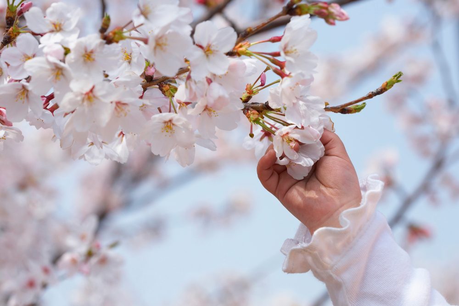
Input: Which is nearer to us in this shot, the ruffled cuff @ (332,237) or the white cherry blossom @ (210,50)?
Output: The white cherry blossom, by the look of it.
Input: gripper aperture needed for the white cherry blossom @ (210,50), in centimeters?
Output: 3.3 centimeters, roughly.
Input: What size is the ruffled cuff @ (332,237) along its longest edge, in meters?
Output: around 0.097 meters
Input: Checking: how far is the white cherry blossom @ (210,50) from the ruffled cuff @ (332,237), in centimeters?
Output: About 17.3 centimeters.
